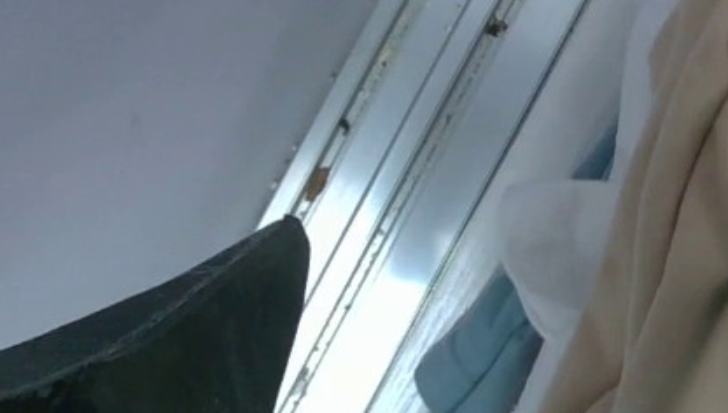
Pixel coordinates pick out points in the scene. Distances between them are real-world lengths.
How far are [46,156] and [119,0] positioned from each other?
1.50 inches

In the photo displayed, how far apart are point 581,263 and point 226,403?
9.5 centimetres

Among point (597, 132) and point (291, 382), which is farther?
point (291, 382)

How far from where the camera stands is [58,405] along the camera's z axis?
7.8 cm

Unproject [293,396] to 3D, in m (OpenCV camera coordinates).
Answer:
(-0.025, 0.071, 0.304)

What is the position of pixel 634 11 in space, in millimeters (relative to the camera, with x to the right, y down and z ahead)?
(100, -72, 264)

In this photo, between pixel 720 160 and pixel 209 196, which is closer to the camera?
pixel 720 160

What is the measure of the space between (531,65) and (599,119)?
3.4 cm

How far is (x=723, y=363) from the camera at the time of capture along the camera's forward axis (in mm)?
128

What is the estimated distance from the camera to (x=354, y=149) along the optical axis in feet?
1.030

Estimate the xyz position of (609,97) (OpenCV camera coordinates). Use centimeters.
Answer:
(9.0, -4.0, 26.6)

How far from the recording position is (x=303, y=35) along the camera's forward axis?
0.273 m

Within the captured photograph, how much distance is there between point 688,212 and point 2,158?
0.136 metres

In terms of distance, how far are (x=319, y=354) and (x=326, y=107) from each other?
10.1 centimetres

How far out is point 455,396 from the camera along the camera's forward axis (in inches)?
10.32

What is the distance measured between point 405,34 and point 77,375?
0.245 metres

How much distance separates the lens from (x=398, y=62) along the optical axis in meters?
0.309

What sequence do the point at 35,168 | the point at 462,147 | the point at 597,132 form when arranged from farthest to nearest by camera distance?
the point at 462,147, the point at 597,132, the point at 35,168

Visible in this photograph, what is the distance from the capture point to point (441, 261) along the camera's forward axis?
0.289m

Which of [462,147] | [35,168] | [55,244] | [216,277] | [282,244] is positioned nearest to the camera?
[216,277]

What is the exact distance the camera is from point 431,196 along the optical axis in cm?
29.4

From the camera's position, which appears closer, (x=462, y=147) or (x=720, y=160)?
(x=720, y=160)

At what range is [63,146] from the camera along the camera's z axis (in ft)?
0.607
